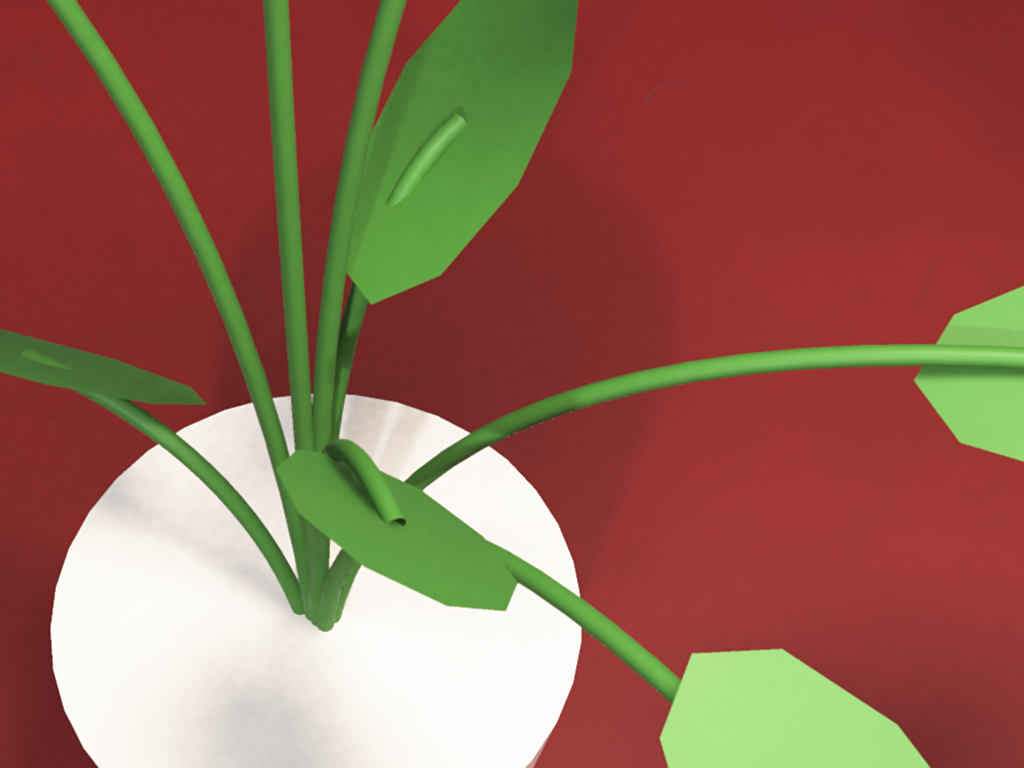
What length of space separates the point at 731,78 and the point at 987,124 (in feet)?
0.262

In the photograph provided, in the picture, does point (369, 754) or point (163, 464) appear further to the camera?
point (163, 464)

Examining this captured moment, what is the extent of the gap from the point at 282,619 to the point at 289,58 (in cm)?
18.4

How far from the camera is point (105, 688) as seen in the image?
545mm

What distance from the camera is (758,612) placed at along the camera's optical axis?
26.70 inches

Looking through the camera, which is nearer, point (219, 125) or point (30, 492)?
point (30, 492)

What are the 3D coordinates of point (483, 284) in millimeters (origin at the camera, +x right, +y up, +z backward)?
(-8, 29, -736)

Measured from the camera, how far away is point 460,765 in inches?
21.14

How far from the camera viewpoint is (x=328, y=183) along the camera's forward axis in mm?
755

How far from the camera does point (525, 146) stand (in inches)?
17.94

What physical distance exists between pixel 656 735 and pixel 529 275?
0.151 meters

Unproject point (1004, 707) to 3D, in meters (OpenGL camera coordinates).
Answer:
(0.130, -0.085, -0.664)

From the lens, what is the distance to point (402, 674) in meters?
0.548

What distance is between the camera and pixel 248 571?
1.842 feet

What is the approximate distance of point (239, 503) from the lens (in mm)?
529

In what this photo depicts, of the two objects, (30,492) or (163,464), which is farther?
(30,492)

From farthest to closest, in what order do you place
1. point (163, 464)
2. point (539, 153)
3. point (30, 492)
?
point (539, 153) → point (30, 492) → point (163, 464)

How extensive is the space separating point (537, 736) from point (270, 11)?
0.204 m

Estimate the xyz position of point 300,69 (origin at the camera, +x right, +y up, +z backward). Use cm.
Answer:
(-6.5, 9.7, -77.9)

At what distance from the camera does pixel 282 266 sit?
44.8cm

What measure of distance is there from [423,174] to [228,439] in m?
0.136

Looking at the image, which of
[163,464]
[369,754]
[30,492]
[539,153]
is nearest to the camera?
[369,754]
